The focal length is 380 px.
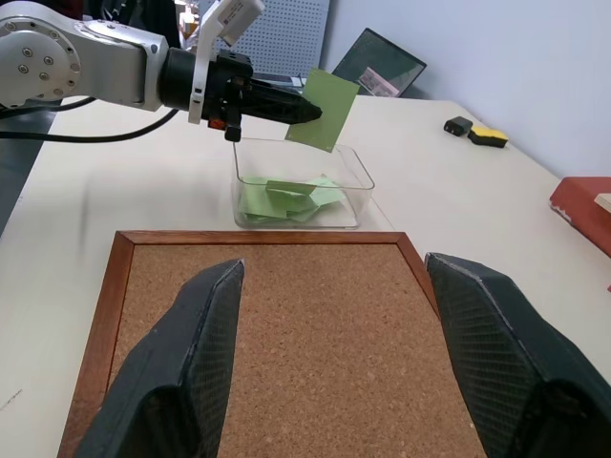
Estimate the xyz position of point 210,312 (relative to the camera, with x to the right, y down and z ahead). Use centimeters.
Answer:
(-1.7, 1.6, 7.2)

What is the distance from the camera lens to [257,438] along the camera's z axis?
0.731 feet

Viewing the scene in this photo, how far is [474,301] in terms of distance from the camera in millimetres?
76

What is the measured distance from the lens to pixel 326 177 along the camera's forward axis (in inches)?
18.67

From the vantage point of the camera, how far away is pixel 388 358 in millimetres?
286

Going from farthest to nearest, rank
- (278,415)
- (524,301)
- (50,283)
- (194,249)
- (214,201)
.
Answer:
(214,201)
(194,249)
(50,283)
(278,415)
(524,301)

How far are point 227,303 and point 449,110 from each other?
2.774ft

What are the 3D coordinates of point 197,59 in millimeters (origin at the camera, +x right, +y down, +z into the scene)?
(-79, -131, 285)

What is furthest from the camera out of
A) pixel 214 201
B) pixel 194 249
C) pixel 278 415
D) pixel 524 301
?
pixel 214 201

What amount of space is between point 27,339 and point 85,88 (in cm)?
18.4

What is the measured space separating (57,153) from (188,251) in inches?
8.02

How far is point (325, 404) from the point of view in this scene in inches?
9.73

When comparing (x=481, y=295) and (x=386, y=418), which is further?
(x=386, y=418)

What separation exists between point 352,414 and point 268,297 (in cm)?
11.1

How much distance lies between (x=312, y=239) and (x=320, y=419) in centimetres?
18.1

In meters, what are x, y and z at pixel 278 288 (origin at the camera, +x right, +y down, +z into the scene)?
(-0.019, 0.050, 0.321)

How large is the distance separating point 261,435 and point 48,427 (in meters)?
0.120

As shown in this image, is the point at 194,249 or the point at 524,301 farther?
the point at 194,249

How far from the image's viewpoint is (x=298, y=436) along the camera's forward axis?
0.228 meters

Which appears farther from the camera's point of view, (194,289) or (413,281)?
(413,281)

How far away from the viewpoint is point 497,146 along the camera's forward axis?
2.337ft

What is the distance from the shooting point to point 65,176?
37.5cm

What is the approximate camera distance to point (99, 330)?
0.254m
